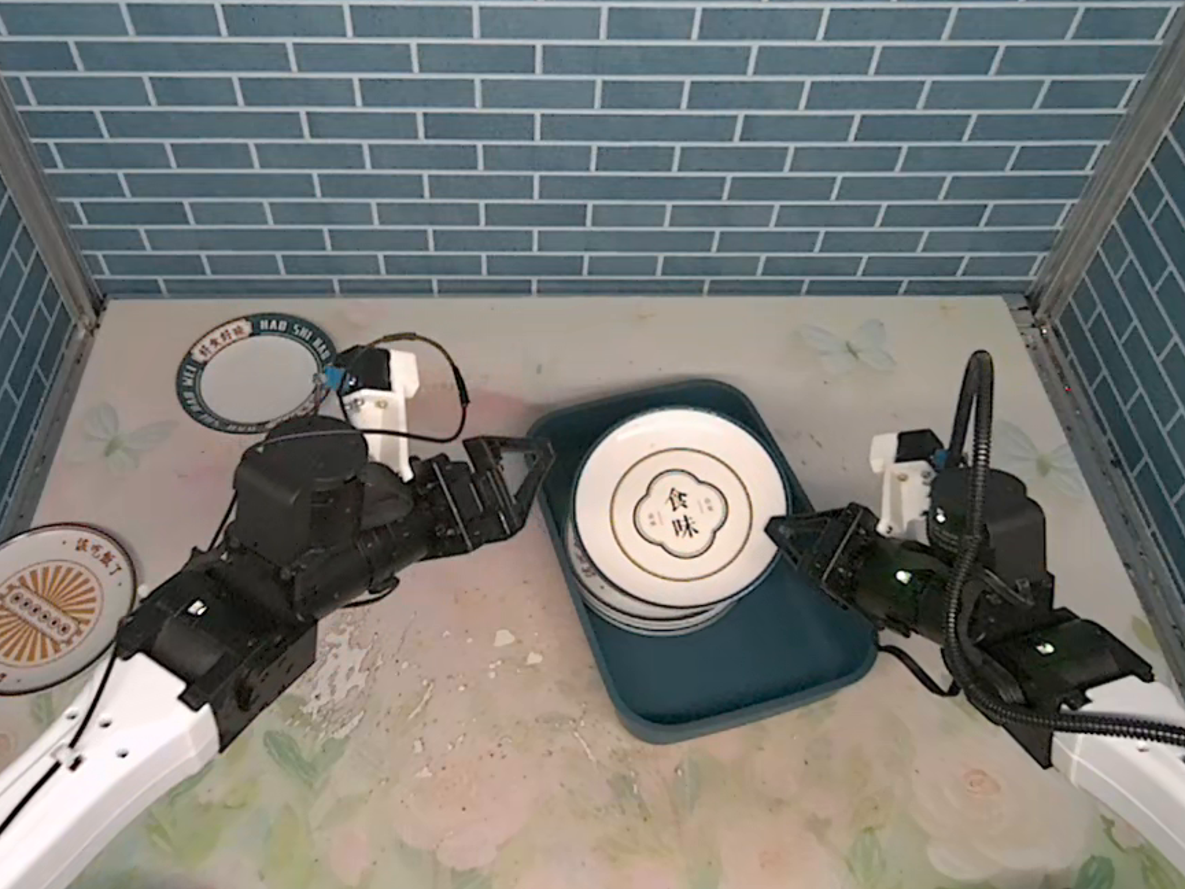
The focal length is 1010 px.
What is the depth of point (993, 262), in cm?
125.7
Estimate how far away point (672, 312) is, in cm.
125.6
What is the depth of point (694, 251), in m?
1.240
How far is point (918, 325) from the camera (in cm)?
123.4
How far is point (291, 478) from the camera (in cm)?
53.5
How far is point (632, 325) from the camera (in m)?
1.236
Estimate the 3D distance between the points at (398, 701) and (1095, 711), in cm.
57.4
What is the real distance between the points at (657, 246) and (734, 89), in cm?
22.3
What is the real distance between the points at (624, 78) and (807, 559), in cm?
54.9
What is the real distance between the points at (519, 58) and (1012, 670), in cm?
73.3
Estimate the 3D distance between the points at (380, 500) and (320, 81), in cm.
59.8
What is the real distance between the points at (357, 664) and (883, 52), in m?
0.804
